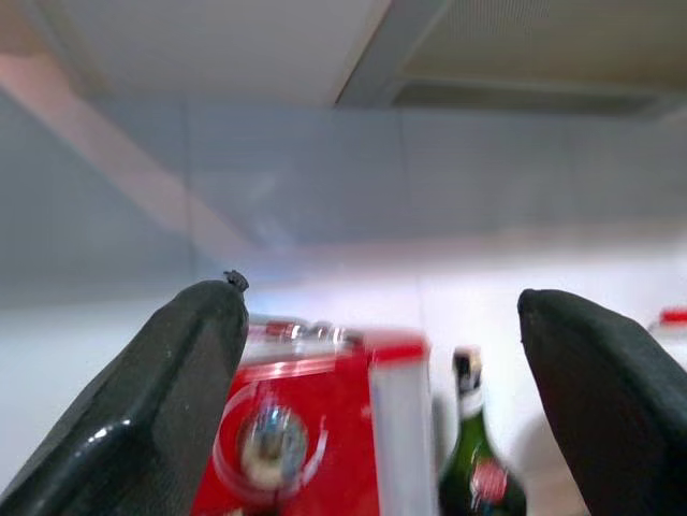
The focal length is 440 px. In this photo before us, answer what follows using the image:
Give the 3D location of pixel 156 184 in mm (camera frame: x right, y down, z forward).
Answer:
(-222, -88, 513)

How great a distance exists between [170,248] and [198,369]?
18.75 inches

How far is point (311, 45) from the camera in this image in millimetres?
446

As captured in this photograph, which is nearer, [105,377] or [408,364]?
[105,377]

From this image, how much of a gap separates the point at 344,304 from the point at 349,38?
30.9 centimetres

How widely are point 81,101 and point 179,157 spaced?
12.1 centimetres

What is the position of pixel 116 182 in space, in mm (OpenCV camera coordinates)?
(-262, -88, 501)

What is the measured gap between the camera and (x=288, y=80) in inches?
20.01

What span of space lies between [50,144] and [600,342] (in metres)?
0.57

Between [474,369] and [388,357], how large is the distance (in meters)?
0.20

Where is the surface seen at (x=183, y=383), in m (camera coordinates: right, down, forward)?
(-0.024, 0.018, 0.065)

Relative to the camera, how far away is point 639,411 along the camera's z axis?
2.39 inches

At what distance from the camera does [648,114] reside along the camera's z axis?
84.9 cm

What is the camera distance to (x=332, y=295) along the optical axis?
0.56m

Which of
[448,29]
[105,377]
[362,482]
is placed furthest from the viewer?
[448,29]

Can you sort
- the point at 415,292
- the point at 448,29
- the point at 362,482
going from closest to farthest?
the point at 362,482
the point at 448,29
the point at 415,292

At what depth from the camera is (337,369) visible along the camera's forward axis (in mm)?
317

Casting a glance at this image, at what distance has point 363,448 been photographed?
0.32m

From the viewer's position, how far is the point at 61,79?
494mm

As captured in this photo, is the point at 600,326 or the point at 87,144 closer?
the point at 600,326

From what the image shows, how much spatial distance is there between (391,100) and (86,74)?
1.169 ft

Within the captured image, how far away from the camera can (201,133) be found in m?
0.53

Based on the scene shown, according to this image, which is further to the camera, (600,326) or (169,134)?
(169,134)
